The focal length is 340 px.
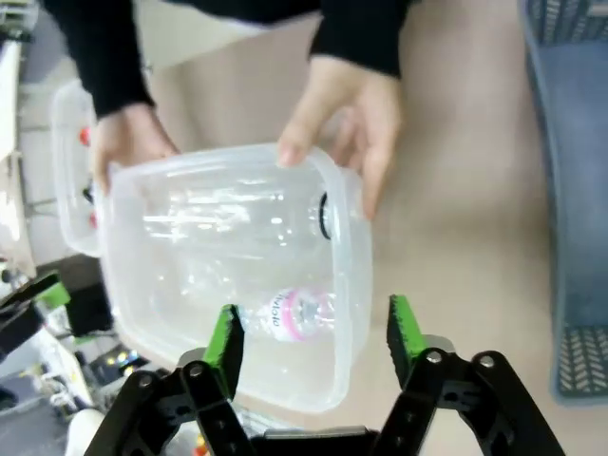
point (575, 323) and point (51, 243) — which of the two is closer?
point (575, 323)

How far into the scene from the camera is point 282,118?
0.405 metres

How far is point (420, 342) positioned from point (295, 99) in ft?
1.119

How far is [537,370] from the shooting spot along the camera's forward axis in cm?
30.6

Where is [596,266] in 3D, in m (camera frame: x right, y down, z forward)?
(0.293, 0.032, 0.257)

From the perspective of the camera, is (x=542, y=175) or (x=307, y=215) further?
(x=307, y=215)

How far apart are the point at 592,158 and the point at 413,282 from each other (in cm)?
23.5

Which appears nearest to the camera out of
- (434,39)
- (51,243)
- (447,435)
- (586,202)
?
(586,202)

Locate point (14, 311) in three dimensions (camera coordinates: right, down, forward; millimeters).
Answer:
(-327, 86, 284)

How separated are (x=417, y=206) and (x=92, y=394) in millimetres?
1744

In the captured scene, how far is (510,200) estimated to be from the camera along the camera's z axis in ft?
0.972

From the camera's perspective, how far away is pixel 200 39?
1.514 meters

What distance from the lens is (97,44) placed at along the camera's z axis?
0.295 metres

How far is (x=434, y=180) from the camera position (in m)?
0.332

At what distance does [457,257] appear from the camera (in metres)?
0.336

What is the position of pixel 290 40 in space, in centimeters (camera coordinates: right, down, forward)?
(-1.7, -23.5, 37.2)

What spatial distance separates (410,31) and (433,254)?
0.237m

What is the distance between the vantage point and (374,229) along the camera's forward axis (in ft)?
1.239

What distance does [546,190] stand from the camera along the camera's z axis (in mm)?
275

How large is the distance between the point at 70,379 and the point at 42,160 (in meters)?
2.056

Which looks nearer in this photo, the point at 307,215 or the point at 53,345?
the point at 307,215

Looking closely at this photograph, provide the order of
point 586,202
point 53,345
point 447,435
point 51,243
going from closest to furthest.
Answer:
point 586,202 → point 447,435 → point 53,345 → point 51,243

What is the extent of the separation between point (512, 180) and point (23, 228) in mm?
1840
